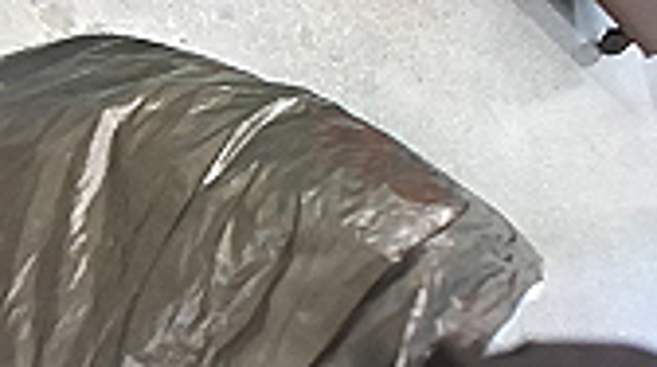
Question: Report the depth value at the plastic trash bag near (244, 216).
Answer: 4.9 in

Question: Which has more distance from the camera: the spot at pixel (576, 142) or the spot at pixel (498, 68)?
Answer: the spot at pixel (576, 142)

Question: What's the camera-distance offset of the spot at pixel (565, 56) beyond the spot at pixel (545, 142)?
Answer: 7.2 in

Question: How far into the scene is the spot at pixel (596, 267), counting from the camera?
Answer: 35.6 in

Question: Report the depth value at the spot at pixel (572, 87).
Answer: 42.2 in

